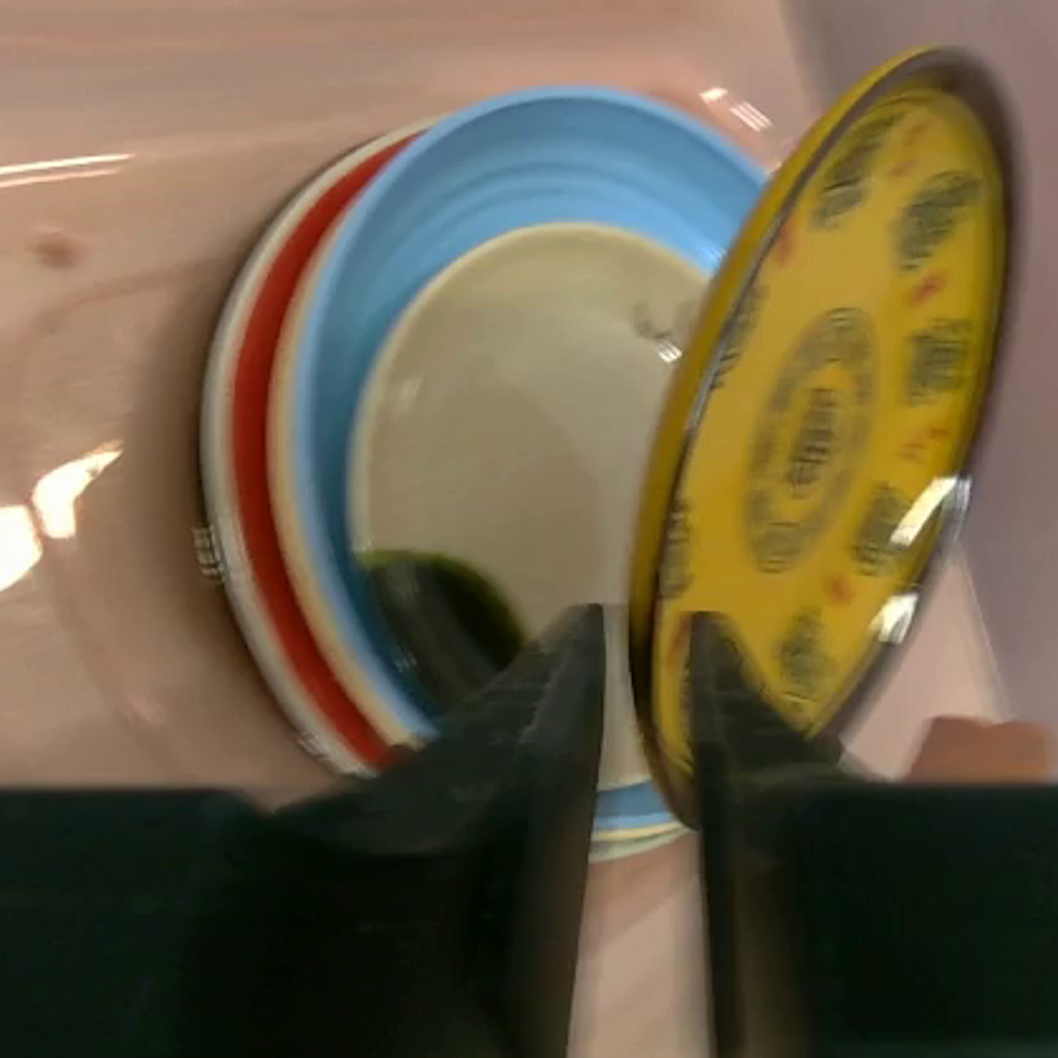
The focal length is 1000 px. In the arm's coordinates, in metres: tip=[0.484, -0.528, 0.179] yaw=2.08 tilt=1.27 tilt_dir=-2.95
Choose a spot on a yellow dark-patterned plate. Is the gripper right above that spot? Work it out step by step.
Yellow dark-patterned plate: at (839, 410)
Where the gripper would land: (366, 672)
Gap right in the picture ≈ 0.058 m
Gap up in the picture ≈ 0.052 m
Picture right, in the arm's axes = (cos(yaw), sin(yaw)) = (cos(2.08), sin(2.08)) = (-0.487, 0.873)
Picture up, in the arm's axes = (-sin(yaw), cos(yaw)) = (-0.873, -0.487)
Move = gap right · picture right + gap up · picture up = 0.058 · (-0.487, 0.873) + 0.052 · (-0.873, -0.487) = (-0.074, 0.025) m
New position = tip + move = (0.484, -0.528) + (-0.074, 0.025) = (0.410, -0.503) m
Length of the move = √((-0.074)² + 0.025²) = 0.078 m
Lined up (within 0.02 m)? 0.078 ≥ 0.02, so no
